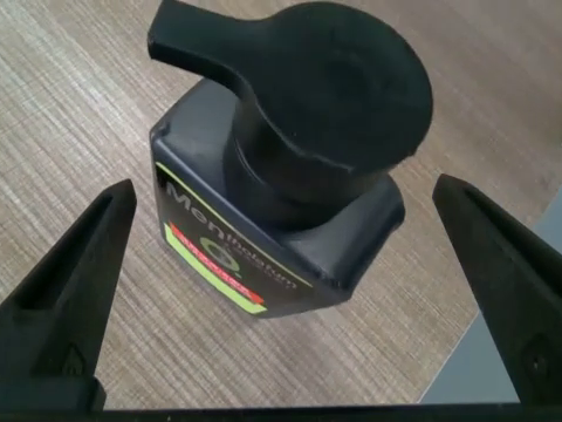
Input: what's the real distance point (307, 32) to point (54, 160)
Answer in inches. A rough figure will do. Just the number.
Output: 6
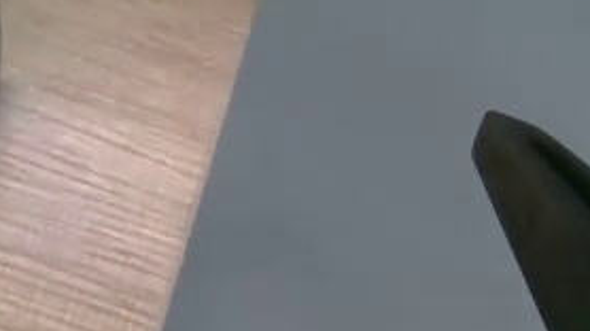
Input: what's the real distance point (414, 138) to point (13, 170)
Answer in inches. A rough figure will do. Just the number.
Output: 39
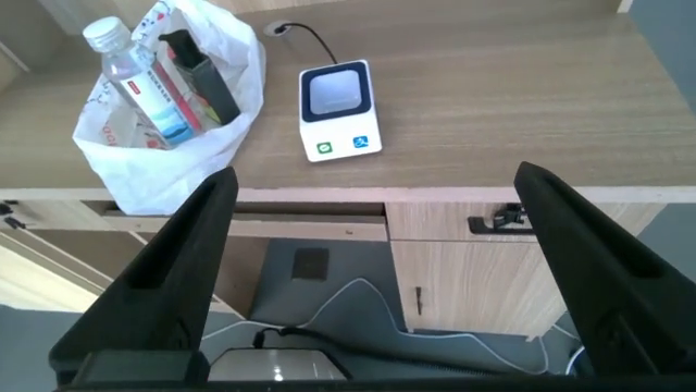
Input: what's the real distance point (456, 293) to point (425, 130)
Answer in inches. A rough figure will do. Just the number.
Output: 14
